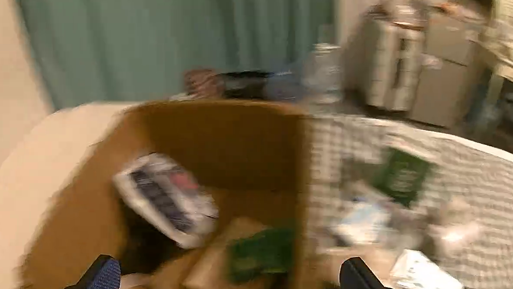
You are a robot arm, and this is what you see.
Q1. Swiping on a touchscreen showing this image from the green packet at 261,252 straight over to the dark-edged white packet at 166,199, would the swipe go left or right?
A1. Left.

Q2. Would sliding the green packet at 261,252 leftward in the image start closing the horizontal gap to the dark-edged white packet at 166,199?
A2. Yes.

